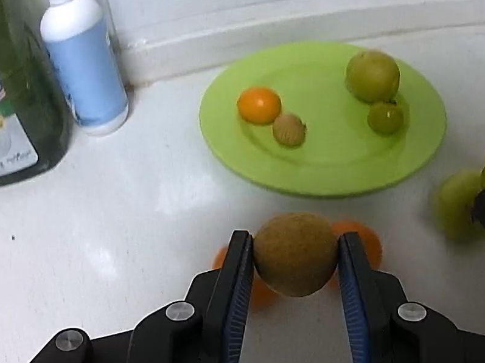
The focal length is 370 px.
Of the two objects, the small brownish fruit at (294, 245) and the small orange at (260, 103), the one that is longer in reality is the small orange.
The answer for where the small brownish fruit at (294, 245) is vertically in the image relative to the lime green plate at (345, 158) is down.
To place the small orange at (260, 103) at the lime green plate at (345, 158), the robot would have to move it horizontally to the right in the image.
